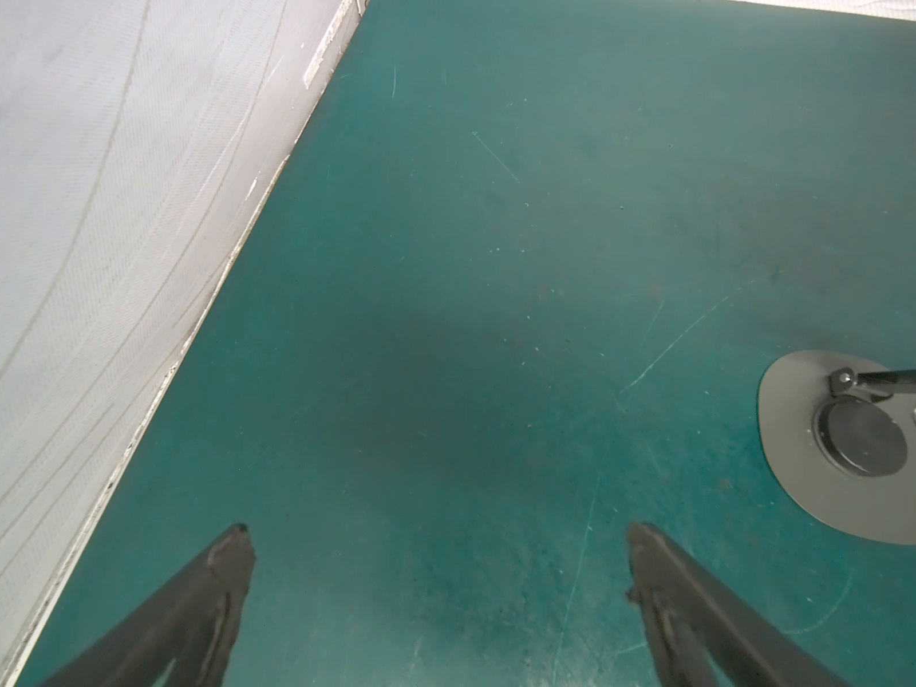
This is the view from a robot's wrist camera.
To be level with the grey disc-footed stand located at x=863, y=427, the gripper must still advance 8.1cm.
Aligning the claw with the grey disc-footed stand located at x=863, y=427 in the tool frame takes 20.3cm to the right and 3.2cm down.
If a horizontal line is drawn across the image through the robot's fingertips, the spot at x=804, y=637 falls below it.
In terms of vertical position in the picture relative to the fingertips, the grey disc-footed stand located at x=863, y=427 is further up.
